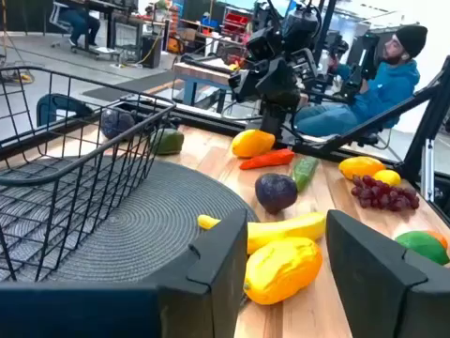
[request] Are the gripper fingertips closer than 23in to the basket seen at (30, 211)? Yes or no?
[reply] yes
[request] In the image seen by the wrist camera, must the arm shift upward or downward to aim at the green avocado seen at (417, 240)?
[reply] down
[request] You're trying to reach the green avocado seen at (417, 240). Move left or right?
[reply] right
